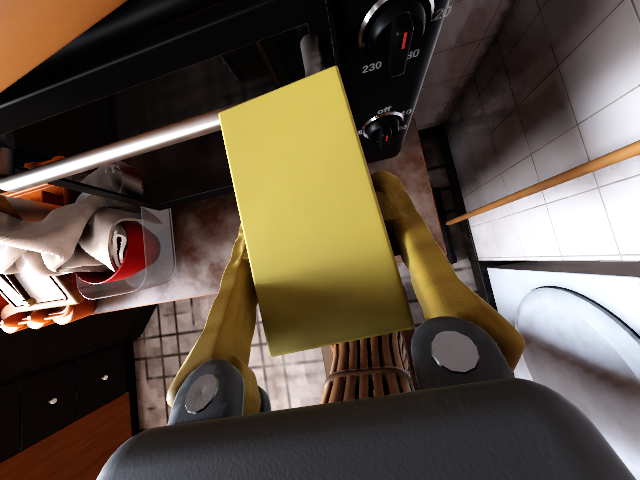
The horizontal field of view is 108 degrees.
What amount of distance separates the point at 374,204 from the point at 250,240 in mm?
53

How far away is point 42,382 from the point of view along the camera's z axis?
3.443ft

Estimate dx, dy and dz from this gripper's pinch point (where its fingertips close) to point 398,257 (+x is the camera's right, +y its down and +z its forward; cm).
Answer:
(13.0, 4.4, 24.9)

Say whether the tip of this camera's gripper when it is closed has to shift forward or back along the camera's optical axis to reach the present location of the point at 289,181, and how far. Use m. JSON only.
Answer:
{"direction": "back", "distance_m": 0.039}

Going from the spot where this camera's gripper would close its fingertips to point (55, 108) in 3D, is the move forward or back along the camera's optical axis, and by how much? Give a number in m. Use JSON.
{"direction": "forward", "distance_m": 0.037}

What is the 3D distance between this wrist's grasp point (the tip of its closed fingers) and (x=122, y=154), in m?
0.163

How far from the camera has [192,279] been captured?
45.3cm

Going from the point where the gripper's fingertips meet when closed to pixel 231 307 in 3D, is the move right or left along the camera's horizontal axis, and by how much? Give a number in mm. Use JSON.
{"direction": "left", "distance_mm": 34}

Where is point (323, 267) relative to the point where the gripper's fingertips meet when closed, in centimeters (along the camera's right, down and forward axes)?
(0.1, 2.6, -4.5)

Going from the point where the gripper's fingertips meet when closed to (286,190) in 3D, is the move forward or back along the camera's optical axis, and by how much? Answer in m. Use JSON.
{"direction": "back", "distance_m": 0.039}

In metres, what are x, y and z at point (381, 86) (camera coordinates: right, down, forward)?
(0.056, -0.139, 0.210)

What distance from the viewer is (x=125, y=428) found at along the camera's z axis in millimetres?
1334

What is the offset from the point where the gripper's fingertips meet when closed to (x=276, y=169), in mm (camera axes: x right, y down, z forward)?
(-19, -15, -37)

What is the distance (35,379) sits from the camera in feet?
3.380

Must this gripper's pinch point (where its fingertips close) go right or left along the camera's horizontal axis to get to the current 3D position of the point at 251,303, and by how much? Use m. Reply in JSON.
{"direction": "left", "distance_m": 0.030}

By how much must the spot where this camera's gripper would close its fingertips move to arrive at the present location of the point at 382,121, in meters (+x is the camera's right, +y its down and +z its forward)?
(0.069, -0.116, 0.121)

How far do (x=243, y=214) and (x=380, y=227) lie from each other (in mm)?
57

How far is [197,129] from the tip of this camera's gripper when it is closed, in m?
0.111

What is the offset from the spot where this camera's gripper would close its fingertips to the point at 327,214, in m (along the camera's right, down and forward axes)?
(0.003, 0.005, -0.043)

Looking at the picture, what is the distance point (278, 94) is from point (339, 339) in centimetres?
10.5
